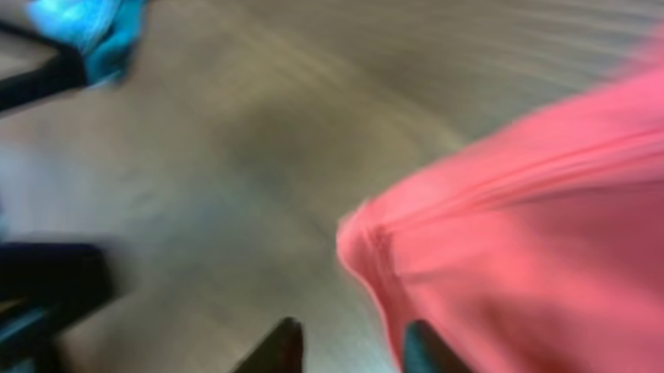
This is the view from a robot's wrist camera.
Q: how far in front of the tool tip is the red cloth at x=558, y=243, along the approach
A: approx. 5.0 cm
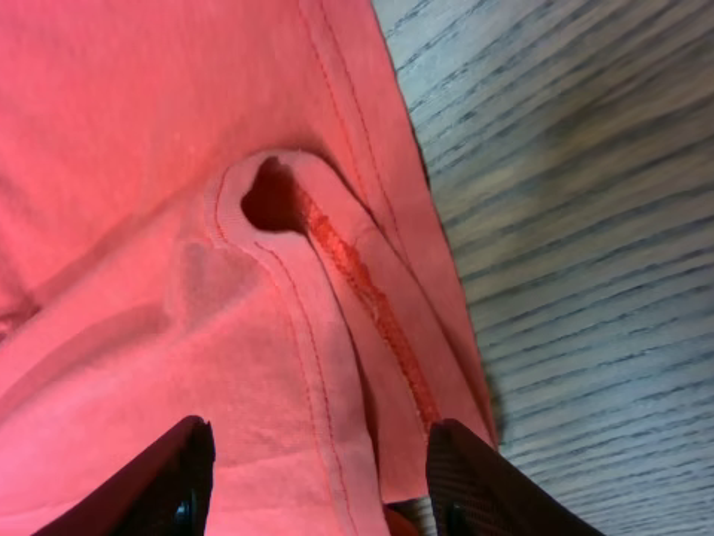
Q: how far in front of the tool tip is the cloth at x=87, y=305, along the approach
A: approx. 9.9 cm
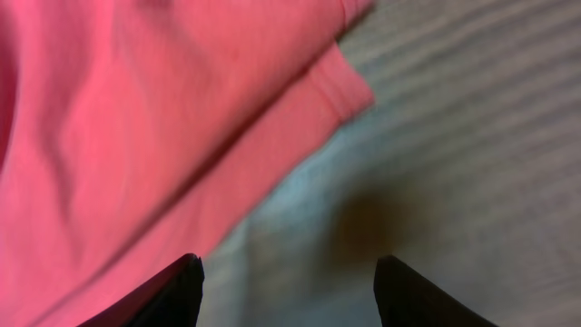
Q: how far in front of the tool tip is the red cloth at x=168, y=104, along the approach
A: approx. 7.0 cm
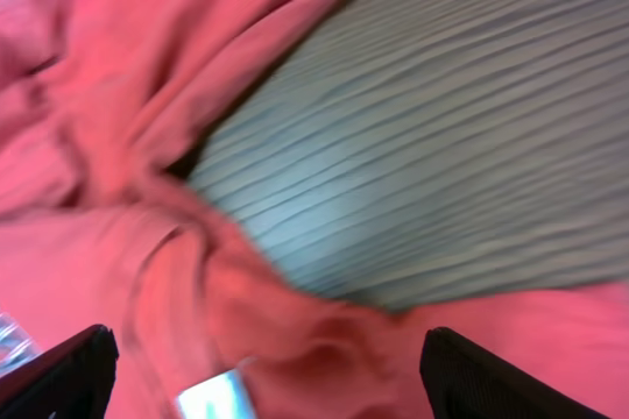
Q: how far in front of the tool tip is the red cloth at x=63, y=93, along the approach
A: approx. 19.8 cm
